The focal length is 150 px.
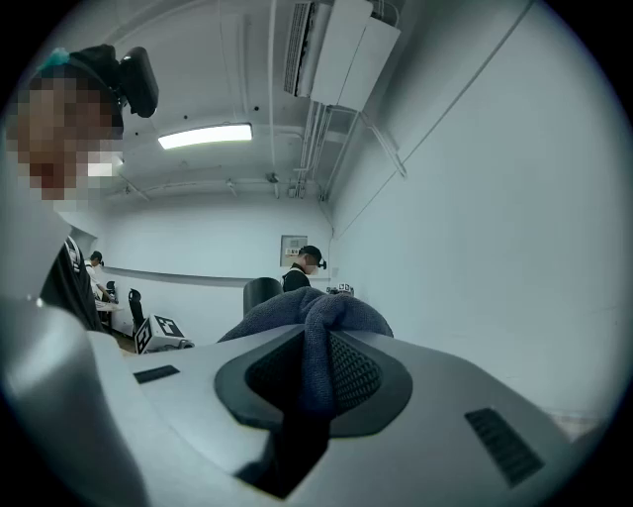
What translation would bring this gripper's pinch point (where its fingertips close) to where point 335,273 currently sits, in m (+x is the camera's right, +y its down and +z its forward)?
(0.341, 0.289, 2.351)

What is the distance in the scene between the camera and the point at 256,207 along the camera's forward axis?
8.601 feet

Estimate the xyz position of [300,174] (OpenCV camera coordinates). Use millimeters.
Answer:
(-256, -1296, 2293)

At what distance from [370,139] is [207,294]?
10.708 feet

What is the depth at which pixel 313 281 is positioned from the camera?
2.46 m

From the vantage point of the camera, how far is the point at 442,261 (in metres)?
0.68

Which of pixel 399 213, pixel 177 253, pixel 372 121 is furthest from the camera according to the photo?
pixel 177 253

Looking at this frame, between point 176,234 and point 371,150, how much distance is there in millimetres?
3466

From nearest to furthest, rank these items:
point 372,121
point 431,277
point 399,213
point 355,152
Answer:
1. point 431,277
2. point 399,213
3. point 372,121
4. point 355,152

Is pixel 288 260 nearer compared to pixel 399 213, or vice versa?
pixel 399 213

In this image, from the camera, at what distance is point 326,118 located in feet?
4.66

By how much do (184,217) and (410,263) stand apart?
3608mm

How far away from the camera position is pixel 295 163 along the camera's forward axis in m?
2.30

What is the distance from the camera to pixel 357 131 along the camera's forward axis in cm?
149.9

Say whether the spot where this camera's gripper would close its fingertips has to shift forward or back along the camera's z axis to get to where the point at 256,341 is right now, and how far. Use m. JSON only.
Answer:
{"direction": "back", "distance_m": 0.032}

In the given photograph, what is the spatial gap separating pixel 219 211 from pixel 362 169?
8.342 ft

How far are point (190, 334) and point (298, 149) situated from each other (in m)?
3.63

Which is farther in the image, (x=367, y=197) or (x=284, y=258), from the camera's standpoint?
(x=284, y=258)

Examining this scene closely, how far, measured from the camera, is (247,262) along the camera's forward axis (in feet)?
7.85

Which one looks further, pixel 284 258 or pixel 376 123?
pixel 284 258

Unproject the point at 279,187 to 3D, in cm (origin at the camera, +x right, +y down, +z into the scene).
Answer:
(-67.4, -122.1, 260.7)

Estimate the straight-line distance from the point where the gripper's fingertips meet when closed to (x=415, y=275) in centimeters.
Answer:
103.1

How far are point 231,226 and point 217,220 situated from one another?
0.34m

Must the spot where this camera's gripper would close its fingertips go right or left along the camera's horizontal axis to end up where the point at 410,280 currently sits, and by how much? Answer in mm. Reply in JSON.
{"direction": "right", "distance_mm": 665}

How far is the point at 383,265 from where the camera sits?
1250mm

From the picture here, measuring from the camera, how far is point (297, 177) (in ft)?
7.86

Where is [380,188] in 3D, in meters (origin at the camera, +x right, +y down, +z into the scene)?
(0.605, -0.606, 1.272)
